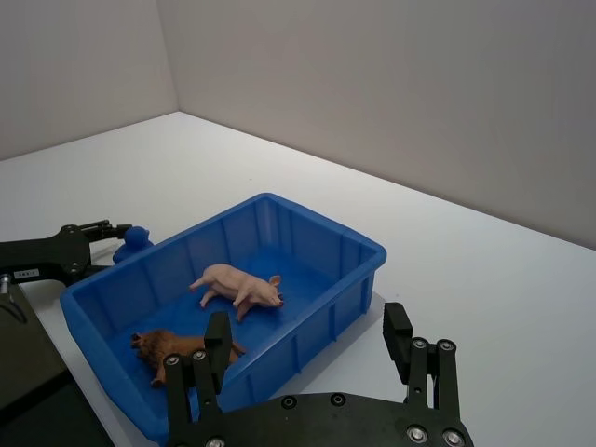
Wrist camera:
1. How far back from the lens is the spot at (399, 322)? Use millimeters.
Roughly 161 mm from the viewpoint.
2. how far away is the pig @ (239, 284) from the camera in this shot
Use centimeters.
37.2 cm, roughly.
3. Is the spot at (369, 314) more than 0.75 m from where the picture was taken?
no
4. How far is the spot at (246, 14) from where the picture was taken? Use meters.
The spot at (246, 14) sits about 0.672 m away.
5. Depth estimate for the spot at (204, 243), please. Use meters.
I'd say 0.396 m.
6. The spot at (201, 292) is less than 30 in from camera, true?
yes
